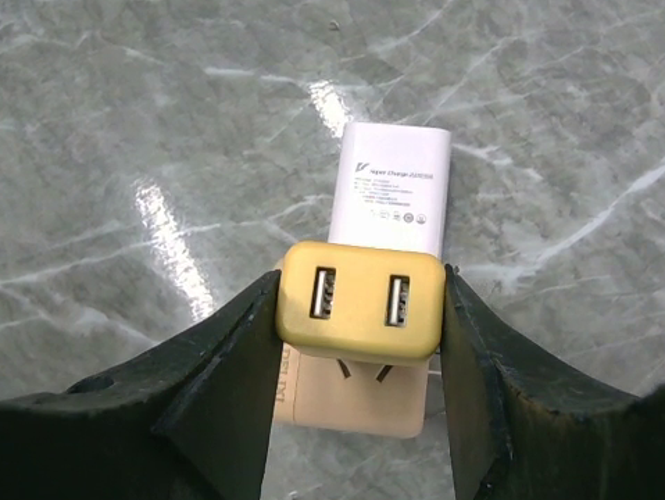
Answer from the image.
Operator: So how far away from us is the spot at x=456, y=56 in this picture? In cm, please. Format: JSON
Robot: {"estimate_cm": 25.0}
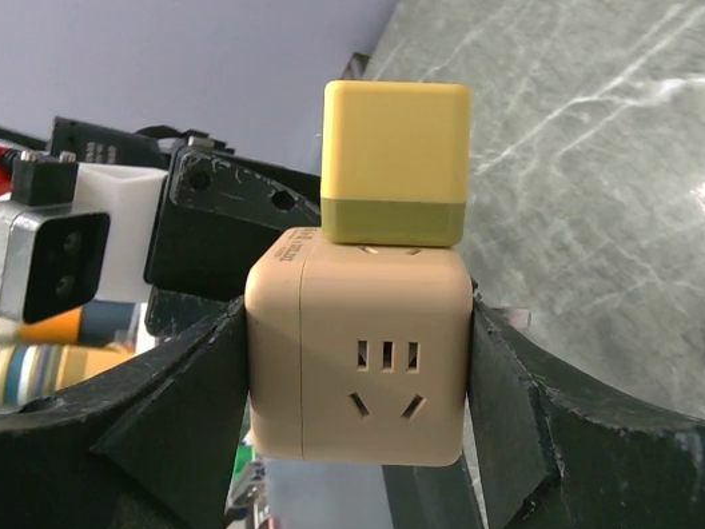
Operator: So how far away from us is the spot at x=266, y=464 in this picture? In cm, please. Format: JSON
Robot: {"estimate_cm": 81.4}
